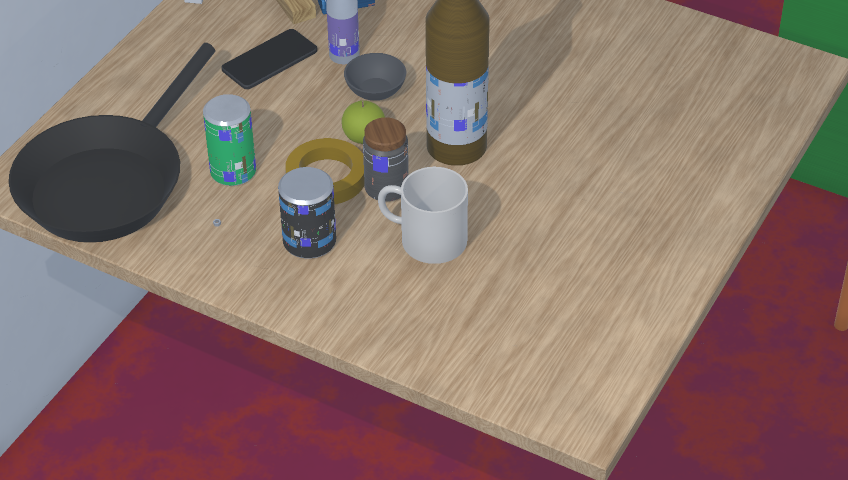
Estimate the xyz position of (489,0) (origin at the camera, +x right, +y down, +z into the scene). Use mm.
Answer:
(104, -379, 2999)

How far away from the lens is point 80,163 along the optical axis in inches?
107.61

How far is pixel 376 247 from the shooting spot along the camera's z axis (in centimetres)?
261.4

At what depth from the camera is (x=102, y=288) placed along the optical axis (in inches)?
142.32

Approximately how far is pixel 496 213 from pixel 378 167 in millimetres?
180

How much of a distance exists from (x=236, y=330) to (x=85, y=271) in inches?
13.28

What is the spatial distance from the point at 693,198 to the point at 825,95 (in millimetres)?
310

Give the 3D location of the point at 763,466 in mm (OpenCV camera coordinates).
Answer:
(620, 414, 3463)

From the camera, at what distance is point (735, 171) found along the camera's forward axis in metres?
2.717

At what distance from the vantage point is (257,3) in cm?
299.8

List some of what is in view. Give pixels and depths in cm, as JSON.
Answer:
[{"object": "pan", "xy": [102, 169], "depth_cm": 272.4}, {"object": "can", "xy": [229, 139], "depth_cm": 263.5}]

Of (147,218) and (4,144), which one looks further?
(4,144)

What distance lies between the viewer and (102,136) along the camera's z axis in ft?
9.025

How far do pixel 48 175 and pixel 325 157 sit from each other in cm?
39.7

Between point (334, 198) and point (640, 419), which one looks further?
point (334, 198)

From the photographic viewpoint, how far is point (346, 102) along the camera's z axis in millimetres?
2829

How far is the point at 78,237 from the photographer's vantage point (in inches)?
102.56
